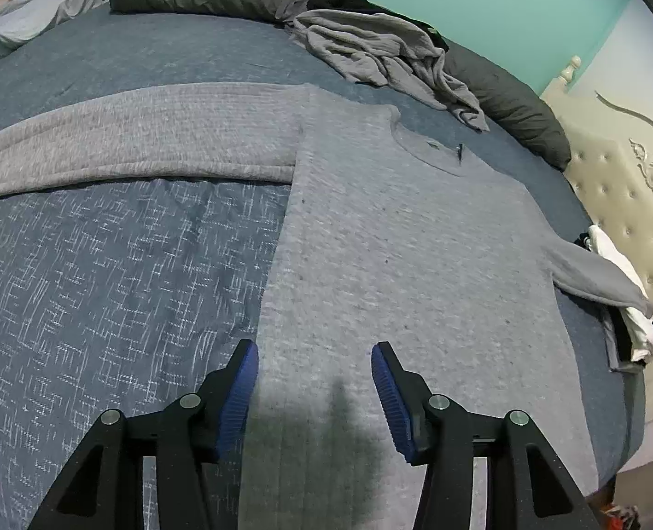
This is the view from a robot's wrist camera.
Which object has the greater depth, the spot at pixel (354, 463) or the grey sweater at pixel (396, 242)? the grey sweater at pixel (396, 242)
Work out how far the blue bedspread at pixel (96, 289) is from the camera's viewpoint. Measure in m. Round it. 0.15 m
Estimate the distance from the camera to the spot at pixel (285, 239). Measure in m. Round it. 0.21 m
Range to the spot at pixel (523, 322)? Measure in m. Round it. 0.29 m
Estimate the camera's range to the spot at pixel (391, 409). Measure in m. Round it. 0.08 m
